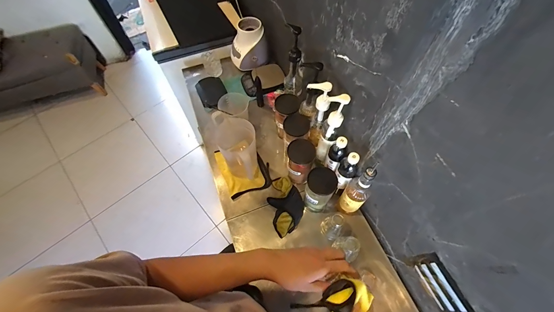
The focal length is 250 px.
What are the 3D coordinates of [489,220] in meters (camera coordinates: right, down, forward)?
(0.354, 0.107, 0.412)

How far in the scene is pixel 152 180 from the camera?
1722mm

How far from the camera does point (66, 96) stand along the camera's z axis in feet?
6.49

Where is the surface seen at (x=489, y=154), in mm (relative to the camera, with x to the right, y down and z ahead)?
(327, -3, 380)

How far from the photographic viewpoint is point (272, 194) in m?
0.91

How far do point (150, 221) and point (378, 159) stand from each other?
5.198 feet

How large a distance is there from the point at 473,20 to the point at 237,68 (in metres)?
1.00

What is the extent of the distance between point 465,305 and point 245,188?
0.68 m

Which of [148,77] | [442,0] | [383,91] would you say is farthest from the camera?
[148,77]

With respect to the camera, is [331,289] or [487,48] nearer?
[487,48]

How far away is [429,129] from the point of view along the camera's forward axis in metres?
0.47

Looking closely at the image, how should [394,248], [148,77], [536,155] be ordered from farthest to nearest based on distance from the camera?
1. [148,77]
2. [394,248]
3. [536,155]

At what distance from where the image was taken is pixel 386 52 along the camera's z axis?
1.673 feet

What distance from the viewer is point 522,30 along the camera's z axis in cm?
29.0

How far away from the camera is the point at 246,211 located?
88.3 cm

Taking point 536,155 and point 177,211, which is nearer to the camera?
point 536,155

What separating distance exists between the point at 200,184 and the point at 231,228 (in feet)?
3.56

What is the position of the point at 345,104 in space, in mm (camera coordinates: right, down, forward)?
(194, -147, 699)

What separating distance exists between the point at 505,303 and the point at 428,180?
9.66 inches

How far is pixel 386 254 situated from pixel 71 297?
81.3 centimetres

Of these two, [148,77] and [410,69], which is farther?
[148,77]

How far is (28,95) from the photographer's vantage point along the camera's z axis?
1916 mm

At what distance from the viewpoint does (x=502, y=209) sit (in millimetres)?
381
